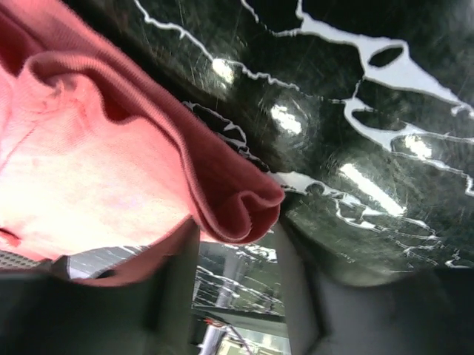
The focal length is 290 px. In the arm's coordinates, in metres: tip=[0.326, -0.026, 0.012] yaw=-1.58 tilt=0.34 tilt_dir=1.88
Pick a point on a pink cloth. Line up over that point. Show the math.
Pink cloth: pixel (107, 162)
Where the gripper would land: (241, 206)
Error right in the picture ≈ -0.061 m
Error up in the picture ≈ 0.029 m
Picture right, in the arm's axes = (cos(yaw), sin(yaw)) = (cos(-1.58), sin(-1.58)) = (-0.009, -1.000)
Picture up, in the arm's axes = (-sin(yaw), cos(yaw)) = (1.000, -0.009)
Move = error right · picture right + error up · picture up = -0.061 · (-0.009, -1.000) + 0.029 · (1.000, -0.009) = (0.030, 0.061) m
Target = tip + move = (0.326, -0.026) + (0.030, 0.061) = (0.356, 0.035) m
Length of the move = √(0.030² + 0.061²) = 0.068 m
Already lined up (within 0.02 m)? 0.068 ≥ 0.02, so no
